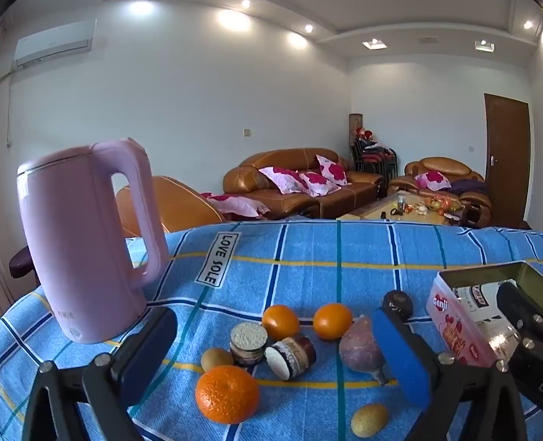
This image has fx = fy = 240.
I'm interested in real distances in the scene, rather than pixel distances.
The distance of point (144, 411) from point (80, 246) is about 17 centimetres.
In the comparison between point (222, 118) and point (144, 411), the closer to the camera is point (144, 411).
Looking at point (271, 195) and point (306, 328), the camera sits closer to point (306, 328).
